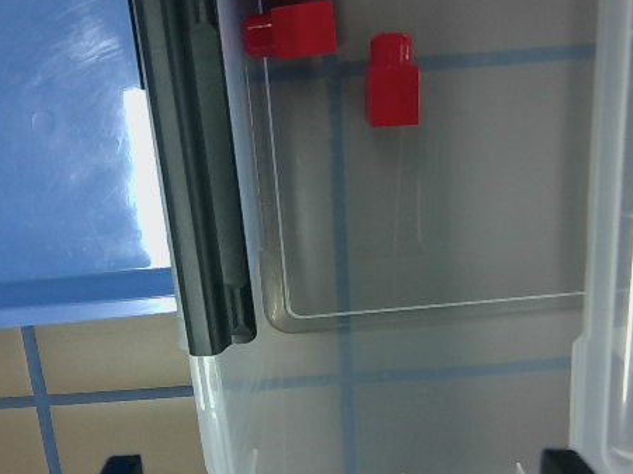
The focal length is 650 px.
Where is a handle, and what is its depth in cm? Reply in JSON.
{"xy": [173, 4], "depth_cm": 26.0}
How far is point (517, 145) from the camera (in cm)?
45.4
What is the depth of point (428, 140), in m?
0.452
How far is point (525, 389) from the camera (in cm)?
51.1
